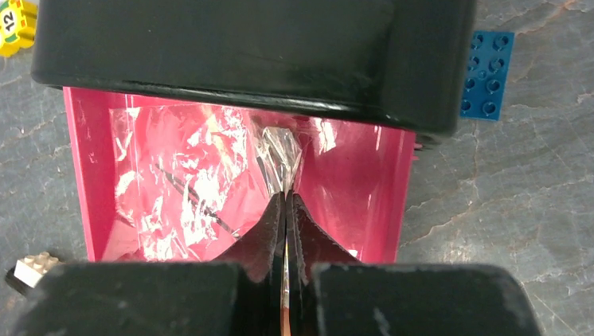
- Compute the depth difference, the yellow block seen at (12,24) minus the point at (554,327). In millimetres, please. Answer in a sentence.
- The offset in depth of the yellow block seen at (12,24) relative to the point at (554,327) is 151 mm.
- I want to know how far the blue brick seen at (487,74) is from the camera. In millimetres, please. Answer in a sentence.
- The blue brick seen at (487,74) has a depth from the camera of 249 mm.
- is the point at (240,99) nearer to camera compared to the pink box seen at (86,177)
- yes
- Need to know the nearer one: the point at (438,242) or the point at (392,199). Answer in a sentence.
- Of the point at (438,242) and the point at (392,199), the camera is closer to the point at (392,199).
